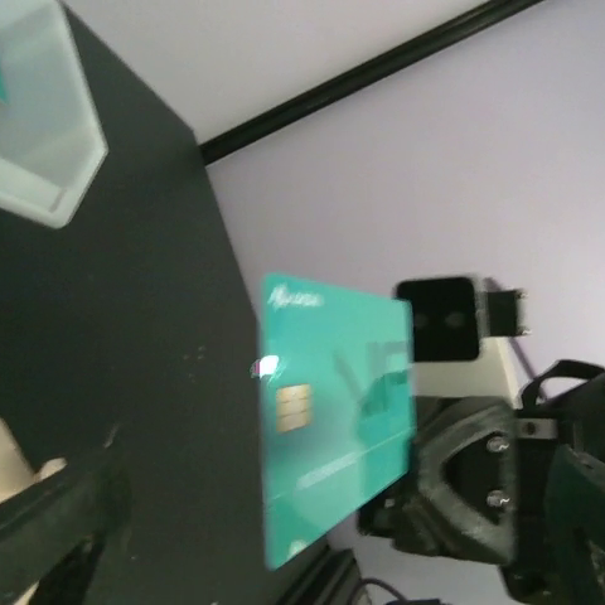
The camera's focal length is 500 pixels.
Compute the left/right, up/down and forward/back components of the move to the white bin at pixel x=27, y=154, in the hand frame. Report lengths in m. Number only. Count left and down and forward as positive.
[0.235, -0.017, 0.300]
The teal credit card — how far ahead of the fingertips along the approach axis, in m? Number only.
0.019
